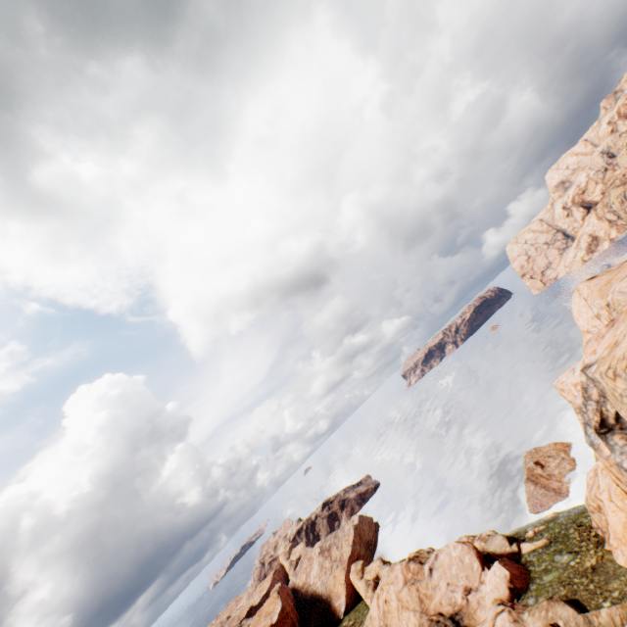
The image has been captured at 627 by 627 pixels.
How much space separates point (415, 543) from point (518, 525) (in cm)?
2546

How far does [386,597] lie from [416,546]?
2624 cm

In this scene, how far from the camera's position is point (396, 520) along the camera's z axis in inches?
3145

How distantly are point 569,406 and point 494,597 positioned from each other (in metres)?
43.4

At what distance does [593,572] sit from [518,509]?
75.1ft

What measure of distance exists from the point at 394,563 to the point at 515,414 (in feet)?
160

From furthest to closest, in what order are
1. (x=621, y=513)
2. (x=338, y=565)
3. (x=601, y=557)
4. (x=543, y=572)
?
(x=338, y=565)
(x=543, y=572)
(x=601, y=557)
(x=621, y=513)

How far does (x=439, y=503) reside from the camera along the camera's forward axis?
70.3 metres

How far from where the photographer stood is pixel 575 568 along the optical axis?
3083 cm

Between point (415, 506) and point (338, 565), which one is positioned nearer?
point (338, 565)

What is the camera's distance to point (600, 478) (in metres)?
30.3

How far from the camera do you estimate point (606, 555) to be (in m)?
29.6

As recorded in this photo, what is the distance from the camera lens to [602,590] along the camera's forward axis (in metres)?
26.5

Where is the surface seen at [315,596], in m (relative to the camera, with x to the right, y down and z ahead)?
(0.55, 63.95, 70.94)

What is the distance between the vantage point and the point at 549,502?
45750 millimetres

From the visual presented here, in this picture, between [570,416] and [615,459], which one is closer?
[615,459]

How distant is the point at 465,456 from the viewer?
257 feet

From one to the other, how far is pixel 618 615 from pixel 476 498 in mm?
41379

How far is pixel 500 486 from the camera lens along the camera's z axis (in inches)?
2285

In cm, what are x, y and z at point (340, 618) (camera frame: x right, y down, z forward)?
(519, 5874, 6034)

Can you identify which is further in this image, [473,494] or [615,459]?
[473,494]

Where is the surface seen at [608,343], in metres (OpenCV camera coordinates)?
(16.62, 1.68, 17.64)

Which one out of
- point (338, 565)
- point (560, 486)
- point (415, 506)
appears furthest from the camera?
point (415, 506)
